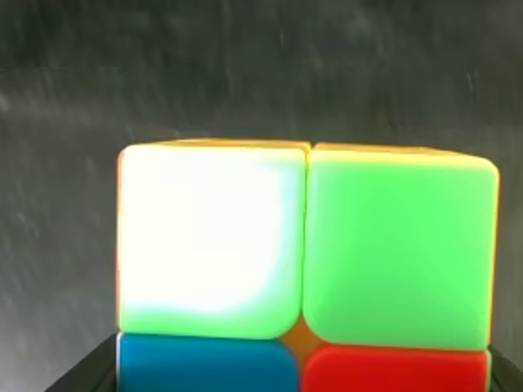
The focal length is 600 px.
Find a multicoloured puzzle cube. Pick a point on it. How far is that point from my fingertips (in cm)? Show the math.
Where the fingertips would meet: at (302, 350), depth ≈ 9.9 cm
Multicoloured puzzle cube: at (305, 253), depth ≈ 7.7 cm
Ahead = object depth − fingertip depth = 7.7 − 9.9 = -2.2 cm
Right of the fingertips ≈ 0.0 cm
Down from the fingertips ≈ -1.9 cm
Straight-line distance = √(ahead² + right² + down²) = √((-2.2)² + 0.0² + (-1.9)²) = 2.9 cm
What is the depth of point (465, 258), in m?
0.076
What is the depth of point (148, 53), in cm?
24.5
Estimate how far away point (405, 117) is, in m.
0.264
